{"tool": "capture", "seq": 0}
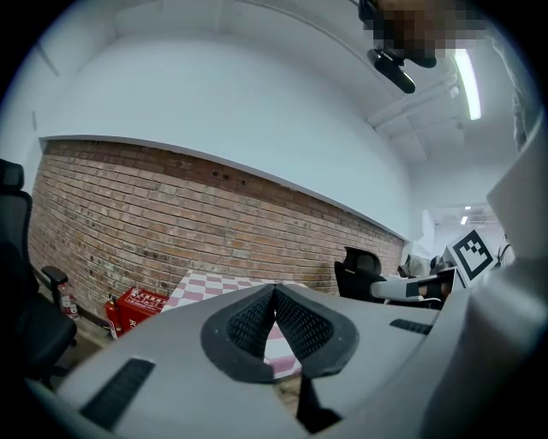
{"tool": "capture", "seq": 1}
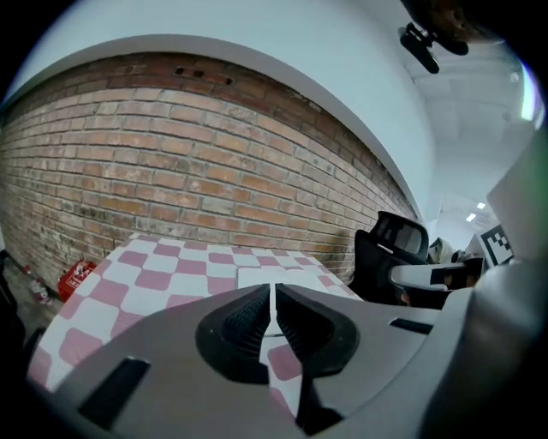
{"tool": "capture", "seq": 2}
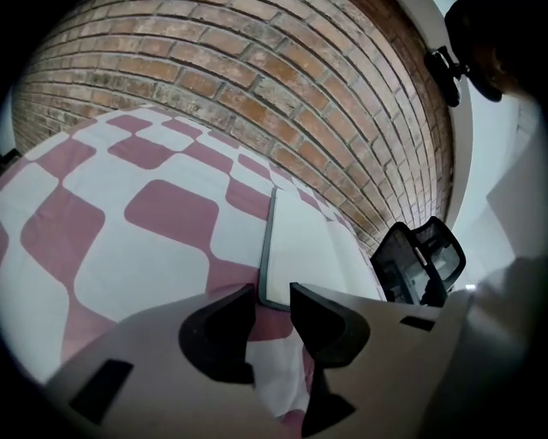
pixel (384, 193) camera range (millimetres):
462
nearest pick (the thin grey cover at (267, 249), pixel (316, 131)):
thin grey cover at (267, 249)
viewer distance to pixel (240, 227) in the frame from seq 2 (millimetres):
143
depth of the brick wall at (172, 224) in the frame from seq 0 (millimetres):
654
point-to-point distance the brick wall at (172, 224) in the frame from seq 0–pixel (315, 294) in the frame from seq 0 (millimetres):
847
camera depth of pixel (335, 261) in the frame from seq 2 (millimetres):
215
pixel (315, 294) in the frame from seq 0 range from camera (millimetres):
87
